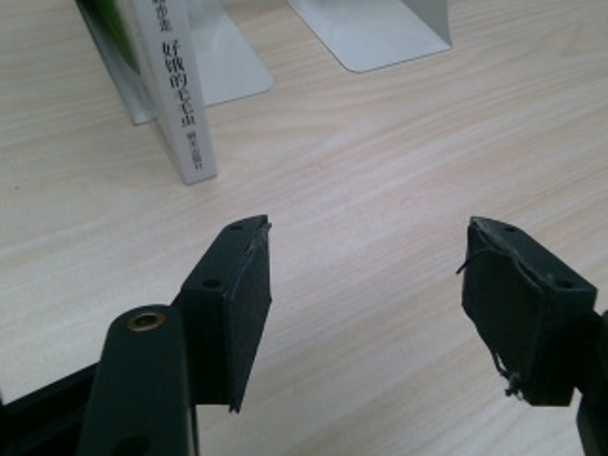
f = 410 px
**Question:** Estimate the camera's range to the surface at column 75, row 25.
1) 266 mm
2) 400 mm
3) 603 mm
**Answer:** 1) 266 mm

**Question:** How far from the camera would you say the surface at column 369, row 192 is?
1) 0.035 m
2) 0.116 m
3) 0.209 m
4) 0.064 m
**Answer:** 3) 0.209 m

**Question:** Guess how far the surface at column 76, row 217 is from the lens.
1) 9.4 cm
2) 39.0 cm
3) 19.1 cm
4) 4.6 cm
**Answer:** 3) 19.1 cm

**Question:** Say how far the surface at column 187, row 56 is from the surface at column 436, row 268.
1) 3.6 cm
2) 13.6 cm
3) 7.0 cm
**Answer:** 2) 13.6 cm

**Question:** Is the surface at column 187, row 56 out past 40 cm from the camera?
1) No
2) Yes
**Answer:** 1) No

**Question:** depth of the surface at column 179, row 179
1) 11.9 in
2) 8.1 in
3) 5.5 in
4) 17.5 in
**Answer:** 2) 8.1 in

